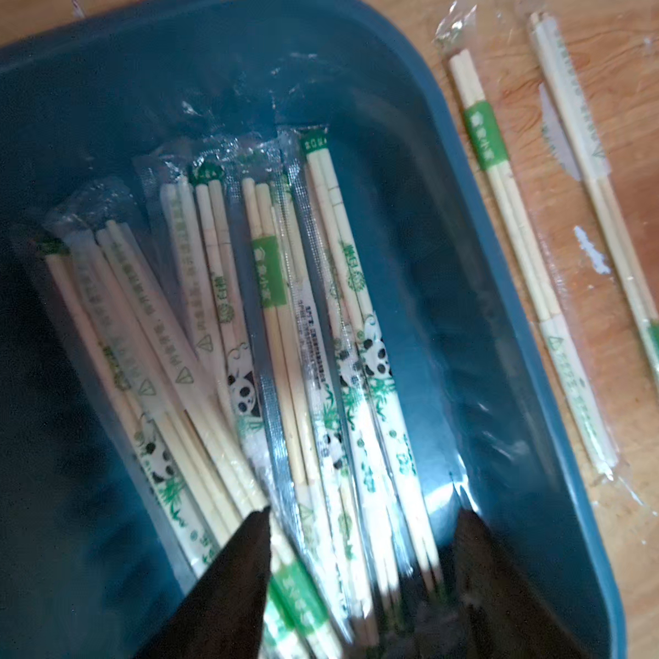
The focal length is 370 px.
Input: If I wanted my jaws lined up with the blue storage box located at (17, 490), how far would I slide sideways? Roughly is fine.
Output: About 0.10 m left, I think.
